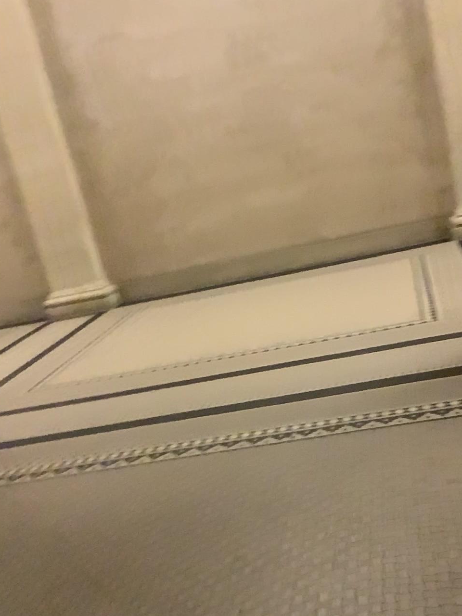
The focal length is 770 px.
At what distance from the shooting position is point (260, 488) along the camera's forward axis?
3.09m

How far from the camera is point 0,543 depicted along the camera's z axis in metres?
3.20

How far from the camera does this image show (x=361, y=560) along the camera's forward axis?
2.38 meters

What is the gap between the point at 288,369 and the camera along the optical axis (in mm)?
4555

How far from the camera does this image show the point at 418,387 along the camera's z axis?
3.77m

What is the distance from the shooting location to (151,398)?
4.63 m

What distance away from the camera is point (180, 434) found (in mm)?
3946

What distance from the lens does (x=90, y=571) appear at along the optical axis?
9.01ft

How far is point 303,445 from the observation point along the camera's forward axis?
3.41m
